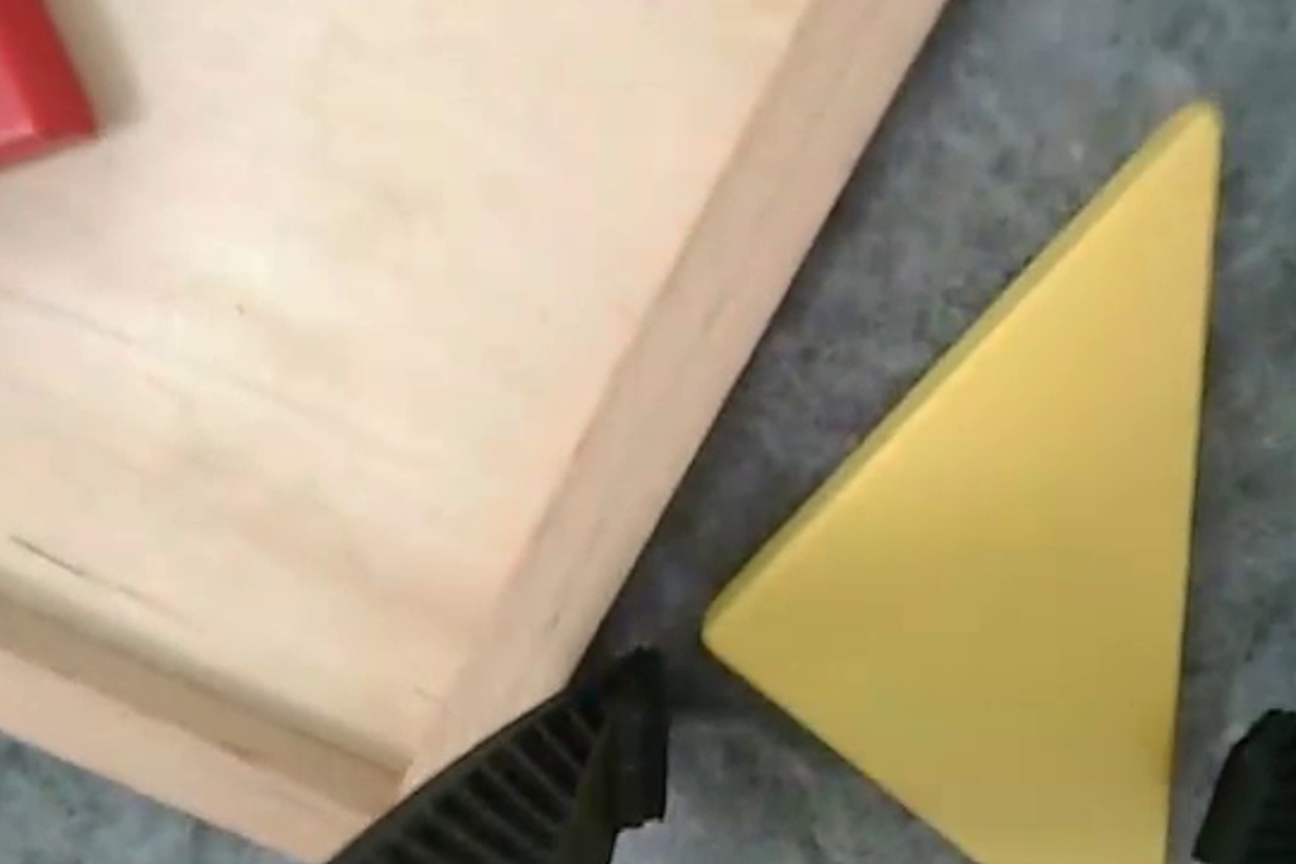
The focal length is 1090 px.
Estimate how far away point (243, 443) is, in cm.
12.8
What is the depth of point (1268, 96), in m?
0.12
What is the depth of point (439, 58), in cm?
11.6
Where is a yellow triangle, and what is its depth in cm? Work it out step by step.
Pixel: (964, 613)
Opposite edges: (793, 518), (1187, 548)
Size in the image = √((1187 - 793)² + (548 - 518)²) = 395 px
True size ≈ 4.4 cm
Depth = focal length · true size / size in the image = 1090 · 4.4 / 395 = 12.1 cm
